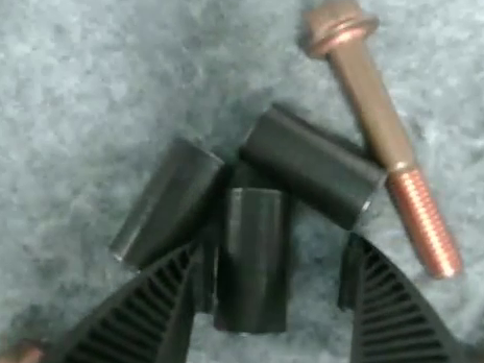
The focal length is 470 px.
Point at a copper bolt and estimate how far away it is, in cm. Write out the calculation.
Pixel: (339, 25)
Edges: (330, 0), (422, 263)
Span in pixels = √((422 - 330)² + (263 - 0)²) = 279 px
Physical span ≈ 7.0 cm
Depth = focal length · physical span / span in pixels = 470 · 7.0 / 279 = 11.8 cm
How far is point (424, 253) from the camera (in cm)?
11.5
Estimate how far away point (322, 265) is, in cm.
12.2
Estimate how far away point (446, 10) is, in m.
0.13
